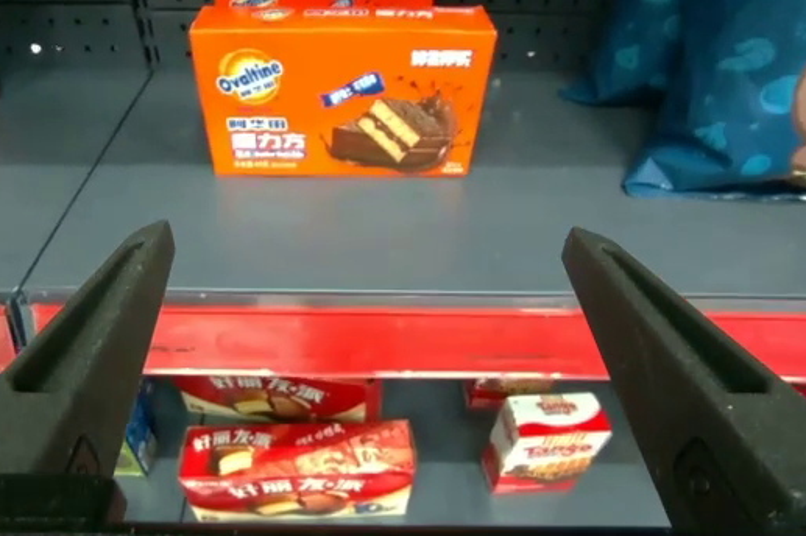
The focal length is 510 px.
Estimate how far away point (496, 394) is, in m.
0.650
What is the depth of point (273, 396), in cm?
60.8
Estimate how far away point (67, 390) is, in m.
0.075
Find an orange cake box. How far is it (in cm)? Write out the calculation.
Location: (340, 86)
Opposite edges: (200, 91), (484, 91)
Size in the image = 484 - 200 = 284 px
Physical size ≈ 17.9 cm
Depth = focal length × physical size / size in the image = 510 × 17.9 / 284 = 32.1 cm
